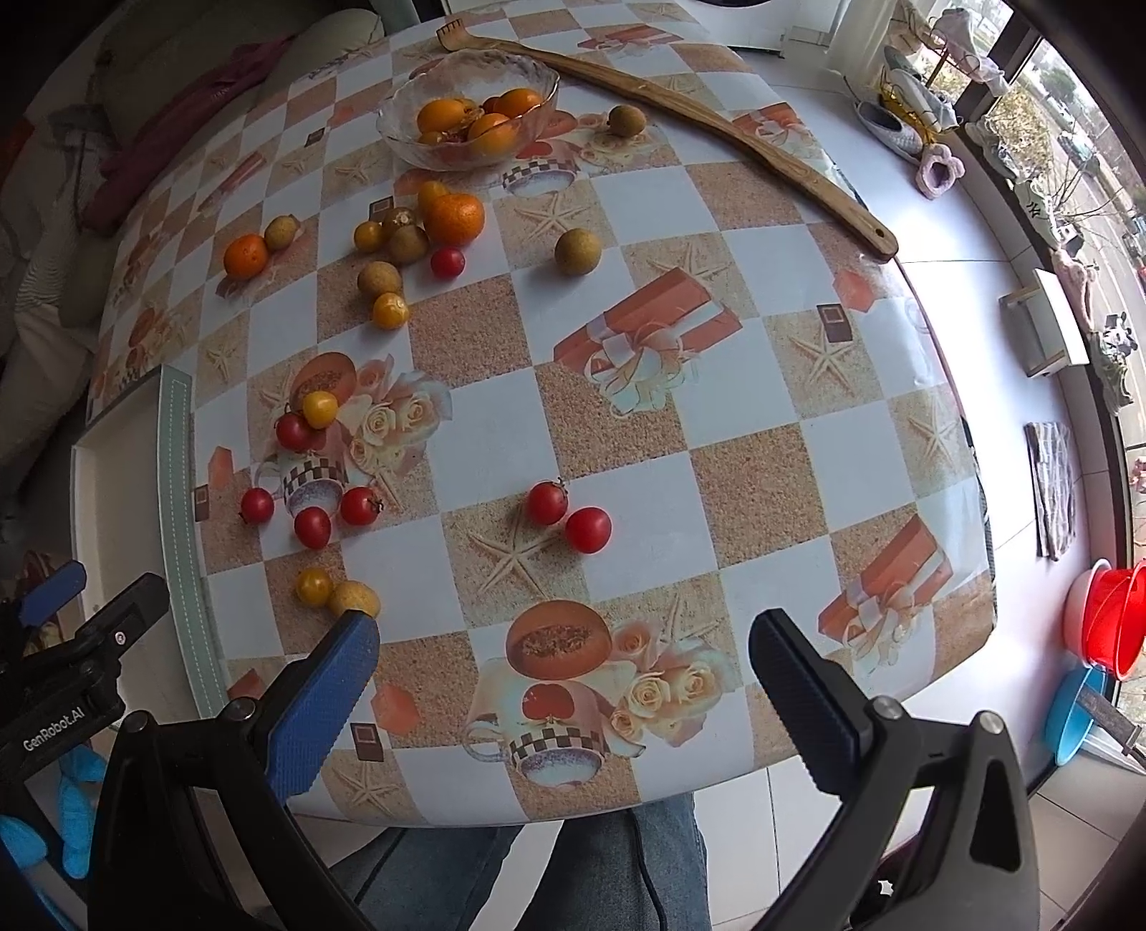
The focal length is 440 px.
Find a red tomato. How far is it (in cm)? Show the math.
Position in the image: (586, 528)
Opposite edges: (565, 530), (611, 530)
Apparent size = 611 - 565 = 46 px
Real size: about 2.1 cm
Distance = focal length * real size / apparent size = 440 * 2.1 / 46 = 20.1 cm
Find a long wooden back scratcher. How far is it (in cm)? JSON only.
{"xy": [821, 185], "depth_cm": 21.2}
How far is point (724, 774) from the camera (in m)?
0.194
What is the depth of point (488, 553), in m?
0.222
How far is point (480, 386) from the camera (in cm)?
22.9
